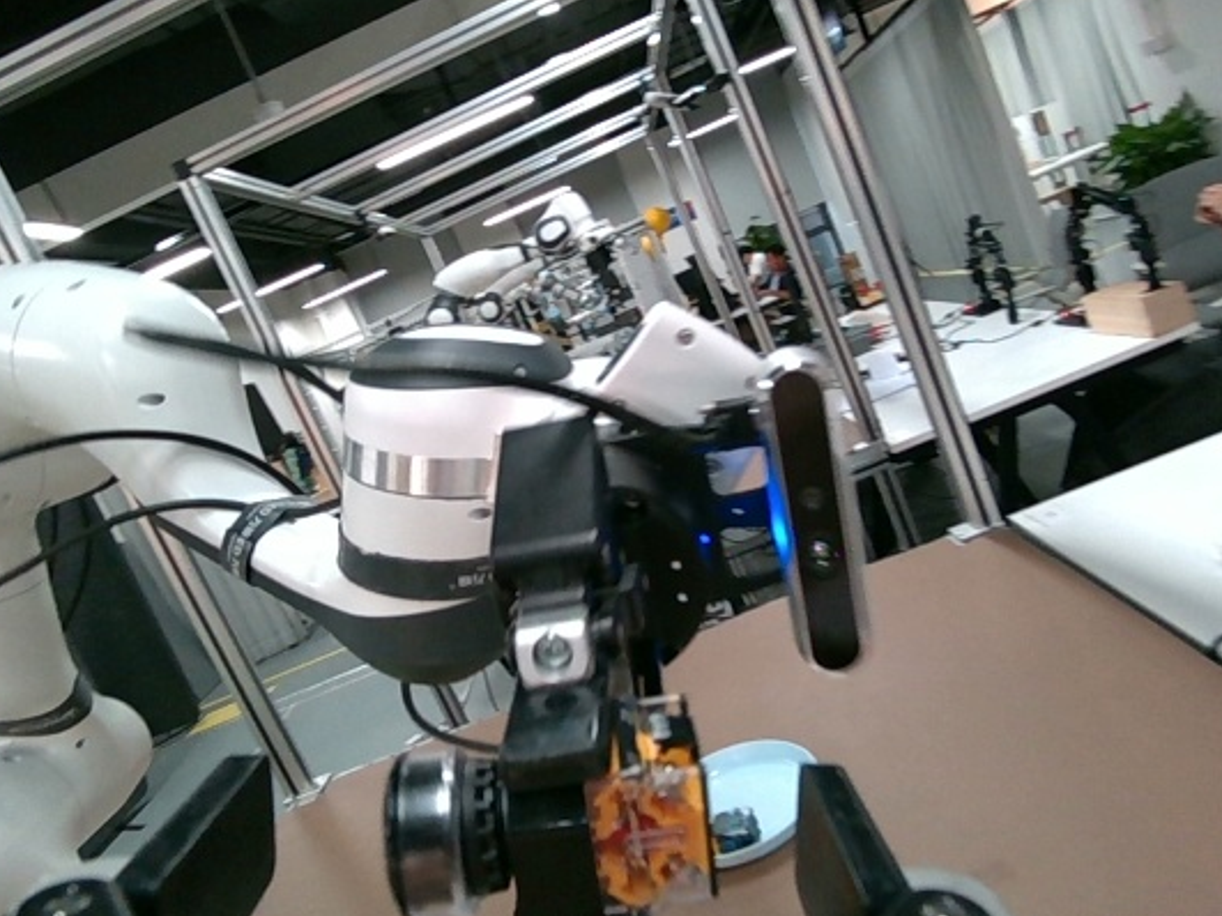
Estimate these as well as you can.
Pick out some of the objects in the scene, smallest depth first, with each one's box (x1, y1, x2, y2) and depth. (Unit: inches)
- light blue plate: [702, 739, 815, 870]; 37.9 in
- cardboard box: [1082, 281, 1199, 338]; 91.6 in

